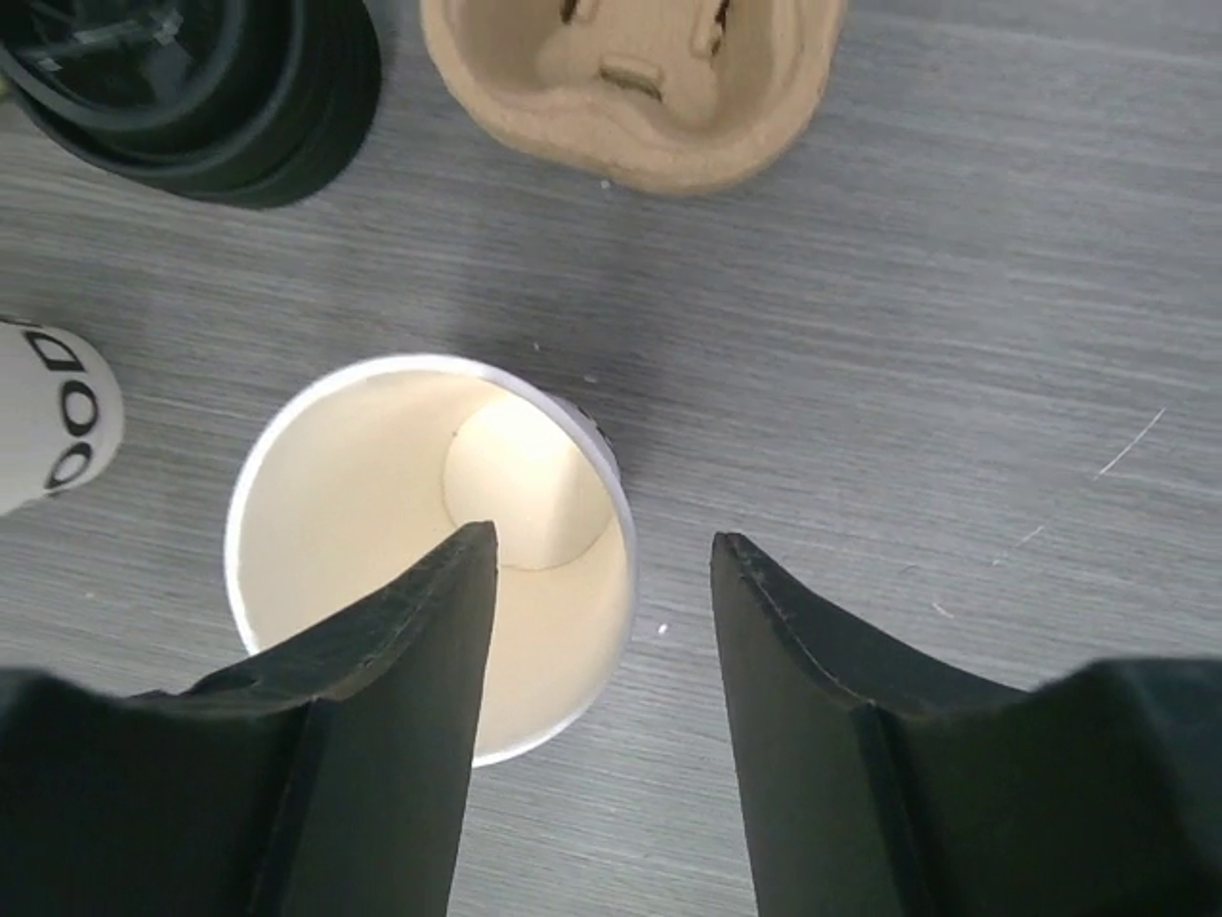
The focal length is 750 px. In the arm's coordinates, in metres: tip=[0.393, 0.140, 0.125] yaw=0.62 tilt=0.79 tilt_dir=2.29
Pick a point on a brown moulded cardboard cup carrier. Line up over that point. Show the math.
Brown moulded cardboard cup carrier: at (669, 96)
Spot straight below the gripper: (638, 480)
Offset right in the picture ≈ 0.010 m
Offset up in the picture ≈ 0.118 m
Picture right, in the arm's axes = (cos(yaw), sin(yaw)) = (cos(0.62), sin(0.62)) = (0.814, 0.581)
Picture up, in the arm's axes = (-sin(yaw), cos(yaw)) = (-0.581, 0.814)
Move = offset right × picture right + offset up × picture up = 0.010 × (0.814, 0.581) + 0.118 × (-0.581, 0.814) = (-0.060, 0.102) m
Goal = tip + move = (0.393, 0.140) + (-0.060, 0.102) = (0.333, 0.242) m
Length of the move = √((-0.060)² + 0.102²) = 0.118 m
Lined up to begin with (within 0.02 m)? 0.118 ≥ 0.02, so no
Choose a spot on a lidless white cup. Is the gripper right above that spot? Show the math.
Lidless white cup: at (401, 449)
Spot straight below the gripper: (638, 480)
Offset right in the picture ≈ -0.063 m
Offset up in the picture ≈ 0.014 m
Picture right, in the arm's axes = (cos(yaw), sin(yaw)) = (cos(0.62), sin(0.62)) = (0.814, 0.581)
Picture up, in the arm's axes = (-sin(yaw), cos(yaw)) = (-0.581, 0.814)
Move = offset right × picture right + offset up × picture up = -0.063 × (0.814, 0.581) + 0.014 × (-0.581, 0.814) = (-0.059, -0.025) m
Goal = tip + move = (0.393, 0.140) + (-0.059, -0.025) = (0.334, 0.115) m
Length of the move = √((-0.059)² + (-0.025)²) = 0.064 m
Lined up (within 0.02 m)? 0.064 ≥ 0.02, so no
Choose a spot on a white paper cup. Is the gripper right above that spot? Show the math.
White paper cup: at (62, 402)
Spot straight below the gripper: (638, 480)
Offset right in the picture ≈ -0.186 m
Offset up in the picture ≈ 0.026 m
Picture right, in the arm's axes = (cos(yaw), sin(yaw)) = (cos(0.62), sin(0.62)) = (0.814, 0.581)
Picture up, in the arm's axes = (-sin(yaw), cos(yaw)) = (-0.581, 0.814)
Move = offset right × picture right + offset up × picture up = -0.186 × (0.814, 0.581) + 0.026 × (-0.581, 0.814) = (-0.167, -0.087) m
Goal = tip + move = (0.393, 0.140) + (-0.167, -0.087) = (0.226, 0.053) m
Length of the move = √((-0.167)² + (-0.087)²) = 0.188 m
Lined up (within 0.02 m)? 0.188 ≥ 0.02, so no
